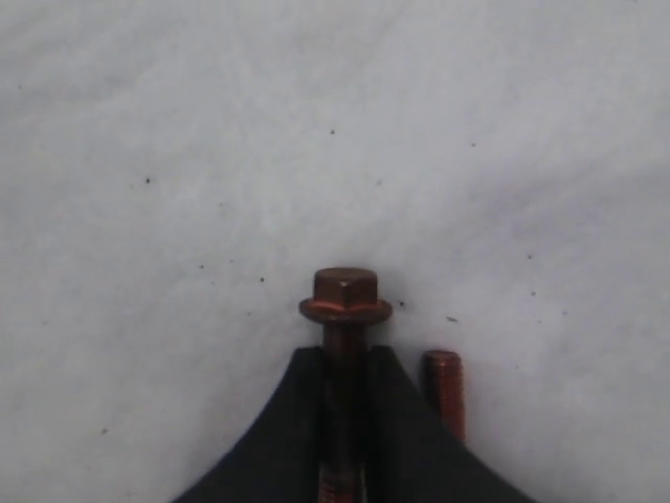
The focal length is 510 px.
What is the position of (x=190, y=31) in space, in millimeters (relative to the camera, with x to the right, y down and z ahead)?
(-36, -47, 124)

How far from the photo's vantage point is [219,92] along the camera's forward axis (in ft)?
0.41

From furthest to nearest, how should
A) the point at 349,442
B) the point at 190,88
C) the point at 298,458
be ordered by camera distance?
the point at 190,88, the point at 349,442, the point at 298,458

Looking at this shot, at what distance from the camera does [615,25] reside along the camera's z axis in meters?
0.12

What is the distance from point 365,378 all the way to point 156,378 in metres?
0.06

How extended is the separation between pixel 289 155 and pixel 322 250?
25mm

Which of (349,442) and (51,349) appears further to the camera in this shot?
(51,349)

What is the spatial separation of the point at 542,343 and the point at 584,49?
0.230 feet

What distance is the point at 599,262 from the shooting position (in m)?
0.12

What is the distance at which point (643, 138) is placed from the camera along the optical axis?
4.81 inches

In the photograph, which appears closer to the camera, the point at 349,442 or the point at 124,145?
the point at 349,442

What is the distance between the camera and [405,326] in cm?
12.7

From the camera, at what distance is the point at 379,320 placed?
107 mm

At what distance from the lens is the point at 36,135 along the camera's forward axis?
12.7cm

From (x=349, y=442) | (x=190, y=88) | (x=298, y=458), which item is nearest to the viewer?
(x=298, y=458)

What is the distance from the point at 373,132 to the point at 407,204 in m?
0.02

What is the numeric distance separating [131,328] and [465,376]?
0.08 metres

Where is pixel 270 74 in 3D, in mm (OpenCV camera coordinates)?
(-17, -37, 124)

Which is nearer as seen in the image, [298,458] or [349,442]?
[298,458]

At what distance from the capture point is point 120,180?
0.13 metres

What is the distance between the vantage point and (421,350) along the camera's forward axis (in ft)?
0.42

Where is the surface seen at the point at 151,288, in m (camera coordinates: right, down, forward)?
(-0.047, 0.015, 0.129)
